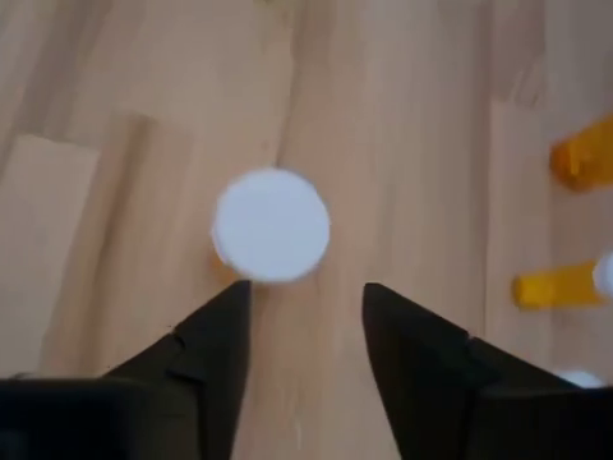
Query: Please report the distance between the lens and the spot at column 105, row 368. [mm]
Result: 188 millimeters
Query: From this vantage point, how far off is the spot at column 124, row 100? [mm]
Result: 224 millimeters
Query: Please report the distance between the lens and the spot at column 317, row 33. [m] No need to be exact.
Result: 0.27 meters
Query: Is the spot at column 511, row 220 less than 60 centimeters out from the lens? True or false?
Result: true
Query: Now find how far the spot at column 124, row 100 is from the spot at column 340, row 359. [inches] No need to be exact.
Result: 7 inches
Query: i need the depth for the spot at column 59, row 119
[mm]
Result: 211 millimeters
